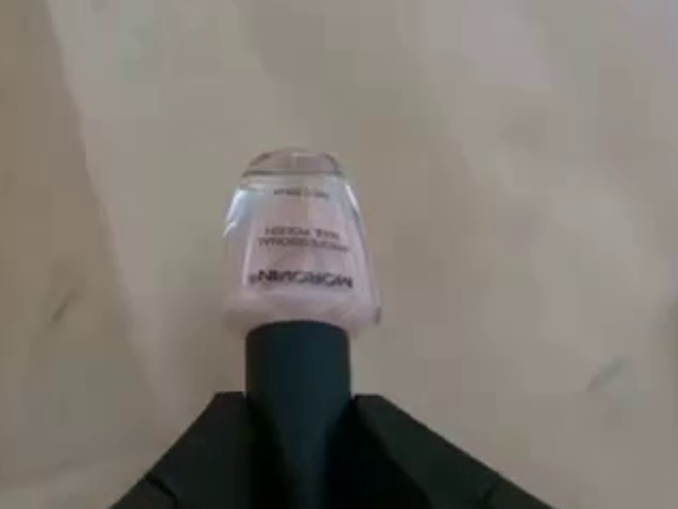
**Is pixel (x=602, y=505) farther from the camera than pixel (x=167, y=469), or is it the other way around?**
Pixel (x=602, y=505) is the more distant one.

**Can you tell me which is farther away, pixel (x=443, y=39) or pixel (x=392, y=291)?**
pixel (x=443, y=39)

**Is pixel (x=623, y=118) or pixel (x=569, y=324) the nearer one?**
The nearer one is pixel (x=569, y=324).

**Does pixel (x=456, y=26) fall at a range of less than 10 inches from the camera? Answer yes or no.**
Yes.

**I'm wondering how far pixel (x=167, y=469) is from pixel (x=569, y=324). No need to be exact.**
Approximately 4 inches.

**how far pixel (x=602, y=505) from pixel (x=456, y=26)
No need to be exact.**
About 5 inches, straight-line.

